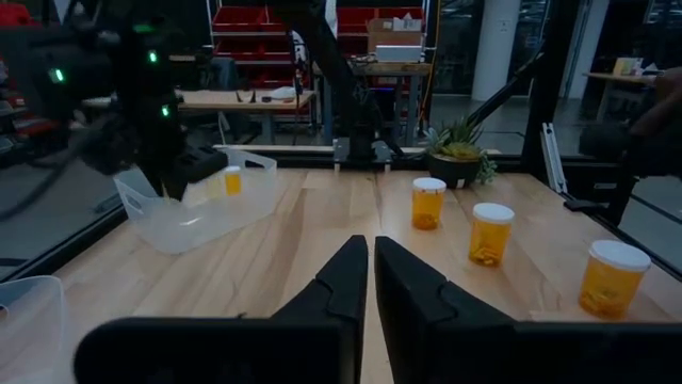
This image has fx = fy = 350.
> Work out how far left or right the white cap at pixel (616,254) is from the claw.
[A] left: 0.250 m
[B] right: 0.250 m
B
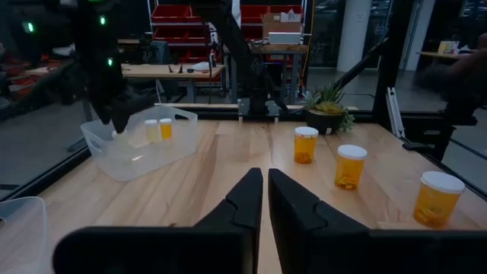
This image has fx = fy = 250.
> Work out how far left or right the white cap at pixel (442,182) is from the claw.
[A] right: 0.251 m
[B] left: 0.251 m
A
